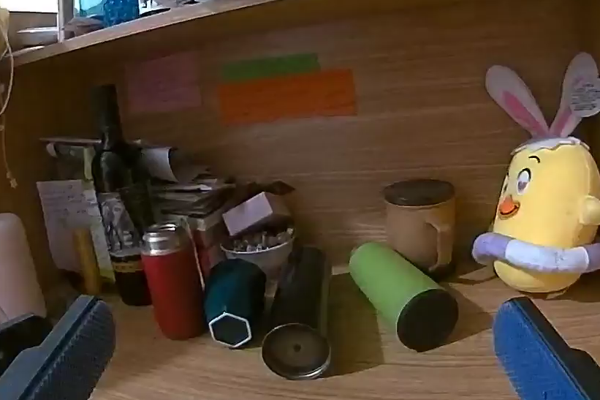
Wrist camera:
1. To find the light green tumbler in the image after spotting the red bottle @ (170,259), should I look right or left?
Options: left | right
right
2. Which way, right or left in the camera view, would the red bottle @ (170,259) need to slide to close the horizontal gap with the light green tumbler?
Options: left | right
right
